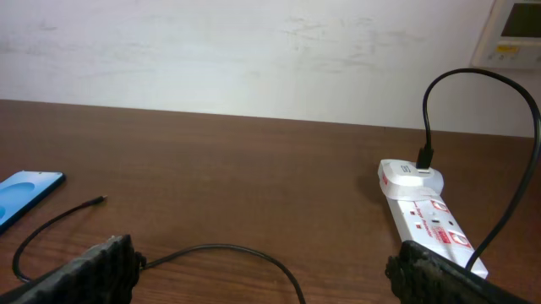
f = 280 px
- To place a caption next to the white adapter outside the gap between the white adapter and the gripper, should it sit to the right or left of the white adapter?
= right
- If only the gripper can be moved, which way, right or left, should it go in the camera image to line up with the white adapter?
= right
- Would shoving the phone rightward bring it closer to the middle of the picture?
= yes
